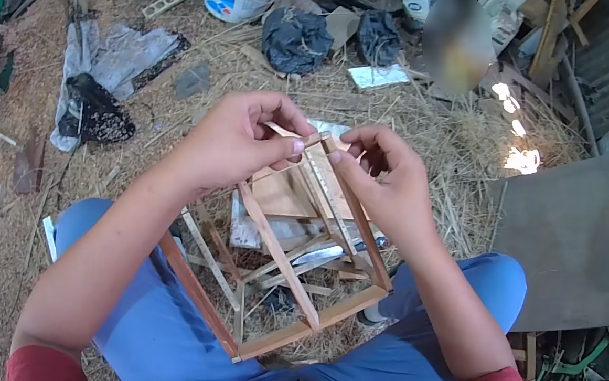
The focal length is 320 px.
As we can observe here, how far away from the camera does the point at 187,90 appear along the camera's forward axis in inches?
36.33

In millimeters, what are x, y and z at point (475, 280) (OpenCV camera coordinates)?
(288, 142, 467)

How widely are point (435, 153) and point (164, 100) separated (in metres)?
0.909

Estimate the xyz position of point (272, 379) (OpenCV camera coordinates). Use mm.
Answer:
(-43, 294, 440)

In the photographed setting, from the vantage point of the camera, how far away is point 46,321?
213 millimetres

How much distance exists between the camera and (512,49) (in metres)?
1.283

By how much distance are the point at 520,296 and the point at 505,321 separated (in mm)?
46

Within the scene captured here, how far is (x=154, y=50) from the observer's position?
2.971ft

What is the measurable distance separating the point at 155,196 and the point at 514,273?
52.6cm

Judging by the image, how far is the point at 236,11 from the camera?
98.1 cm

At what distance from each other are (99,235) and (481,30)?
1.489 metres

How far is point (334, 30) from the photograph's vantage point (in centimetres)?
104.3

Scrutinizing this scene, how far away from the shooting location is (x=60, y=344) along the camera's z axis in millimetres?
234

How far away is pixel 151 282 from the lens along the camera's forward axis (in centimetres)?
33.7

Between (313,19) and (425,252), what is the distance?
913mm

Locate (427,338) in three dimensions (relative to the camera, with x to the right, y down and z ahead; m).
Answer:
(0.205, 0.231, 0.452)

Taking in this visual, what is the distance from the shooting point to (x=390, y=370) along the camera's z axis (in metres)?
0.437
